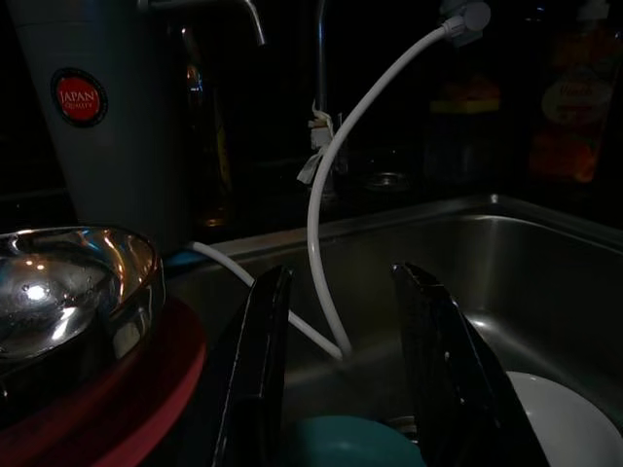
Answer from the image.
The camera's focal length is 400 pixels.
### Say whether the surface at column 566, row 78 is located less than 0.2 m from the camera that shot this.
No

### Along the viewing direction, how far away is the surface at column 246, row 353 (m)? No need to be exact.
Approx. 0.07 m

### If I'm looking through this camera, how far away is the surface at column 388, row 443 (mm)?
Approx. 419 mm

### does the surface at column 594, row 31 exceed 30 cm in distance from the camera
Yes

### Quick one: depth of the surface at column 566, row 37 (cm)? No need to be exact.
Approx. 52 cm

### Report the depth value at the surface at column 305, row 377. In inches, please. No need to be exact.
Approx. 20 in

